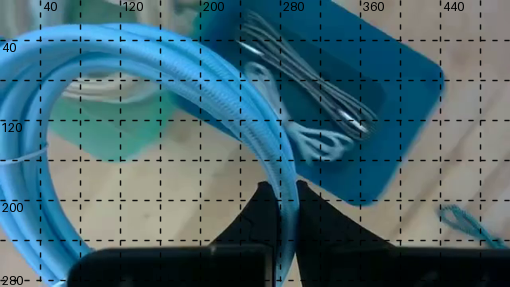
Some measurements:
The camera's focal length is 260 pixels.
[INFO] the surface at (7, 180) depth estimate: 96mm
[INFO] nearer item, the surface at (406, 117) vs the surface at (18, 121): the surface at (18, 121)
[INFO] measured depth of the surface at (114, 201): 275mm
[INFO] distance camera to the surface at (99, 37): 71mm
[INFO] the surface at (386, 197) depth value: 271mm
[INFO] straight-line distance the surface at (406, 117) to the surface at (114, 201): 303mm
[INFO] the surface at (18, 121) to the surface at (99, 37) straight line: 54mm
